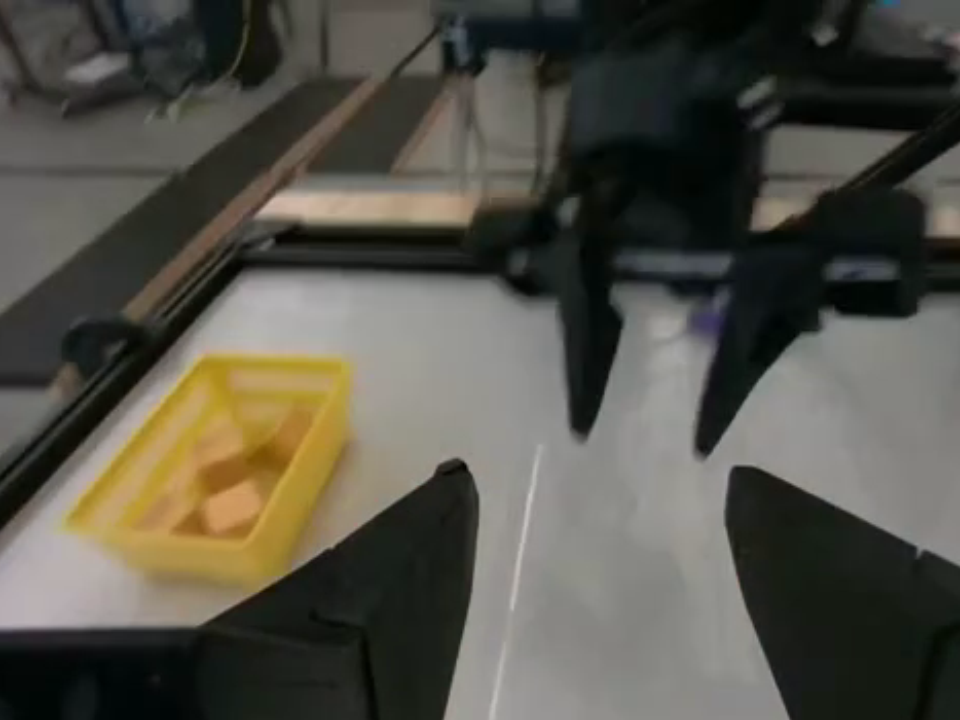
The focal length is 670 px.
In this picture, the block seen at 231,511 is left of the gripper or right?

left

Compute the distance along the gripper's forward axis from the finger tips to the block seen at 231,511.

approximately 0.237 meters

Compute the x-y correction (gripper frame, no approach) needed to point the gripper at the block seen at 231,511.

left by 0.193 meters; down by 0.149 meters

